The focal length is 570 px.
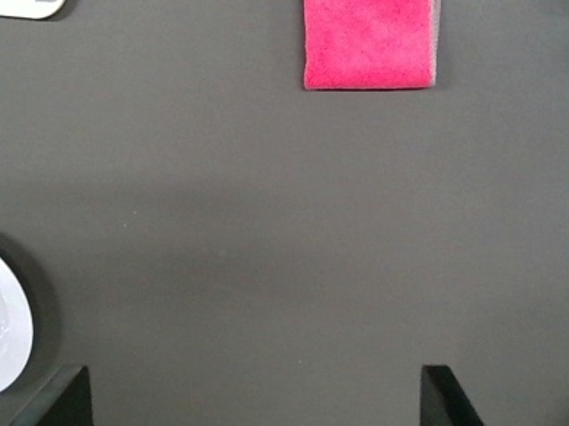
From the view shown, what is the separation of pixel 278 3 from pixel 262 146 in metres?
0.138

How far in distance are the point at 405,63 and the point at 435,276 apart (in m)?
0.220

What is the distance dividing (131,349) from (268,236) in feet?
0.703

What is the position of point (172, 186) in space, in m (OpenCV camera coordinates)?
(-0.117, -0.028, 0.589)

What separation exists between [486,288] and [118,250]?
1.285ft

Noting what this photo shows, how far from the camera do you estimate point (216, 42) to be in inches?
21.27

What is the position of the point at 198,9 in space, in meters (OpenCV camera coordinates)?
(-0.083, -0.197, 0.534)

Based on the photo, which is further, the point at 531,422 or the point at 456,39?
the point at 531,422

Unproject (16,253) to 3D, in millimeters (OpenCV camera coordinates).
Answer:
(-302, 46, 635)

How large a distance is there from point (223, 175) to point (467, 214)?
0.249 meters

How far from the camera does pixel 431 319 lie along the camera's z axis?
596mm

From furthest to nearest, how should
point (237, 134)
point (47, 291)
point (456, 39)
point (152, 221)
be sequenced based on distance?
point (47, 291) → point (152, 221) → point (237, 134) → point (456, 39)

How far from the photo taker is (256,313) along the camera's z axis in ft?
2.029

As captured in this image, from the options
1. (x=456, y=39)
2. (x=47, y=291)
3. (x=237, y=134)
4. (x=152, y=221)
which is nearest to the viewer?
(x=456, y=39)

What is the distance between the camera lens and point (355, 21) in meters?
0.503

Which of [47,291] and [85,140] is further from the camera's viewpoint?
[47,291]

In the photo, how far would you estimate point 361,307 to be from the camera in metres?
0.602

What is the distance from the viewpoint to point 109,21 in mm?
547

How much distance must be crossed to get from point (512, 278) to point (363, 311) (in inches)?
6.14

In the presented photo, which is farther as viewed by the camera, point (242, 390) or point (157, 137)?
point (242, 390)

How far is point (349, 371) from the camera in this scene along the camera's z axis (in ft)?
2.048

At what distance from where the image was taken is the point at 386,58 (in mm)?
510

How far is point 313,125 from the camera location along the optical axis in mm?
553
